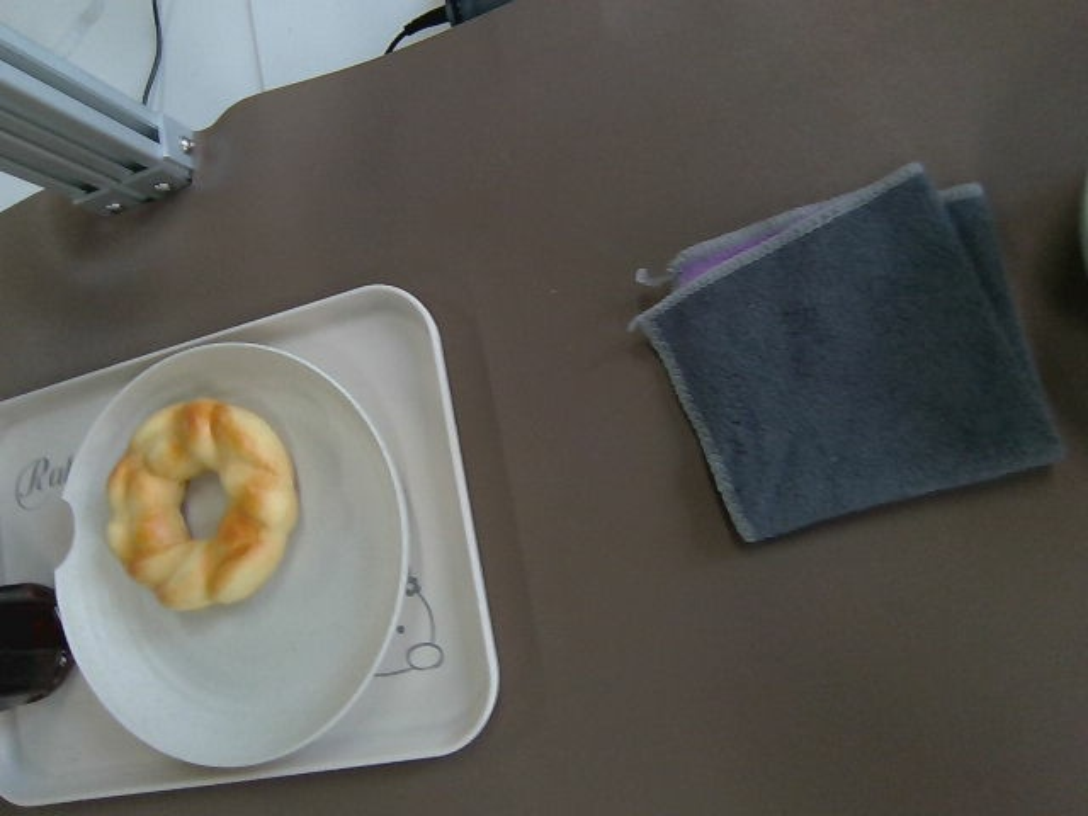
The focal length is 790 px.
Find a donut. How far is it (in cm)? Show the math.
Location: (187, 441)
Edges: (203, 398), (203, 606)
Size in the image = 606 − 398 = 208 px
Real size ≈ 10.2 cm
Distance from the camera = focal length × real size ÷ size in the image = 790 × 10.2 ÷ 208 = 38.7 cm
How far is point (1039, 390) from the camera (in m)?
0.29
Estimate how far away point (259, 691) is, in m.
0.39
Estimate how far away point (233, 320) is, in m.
0.42
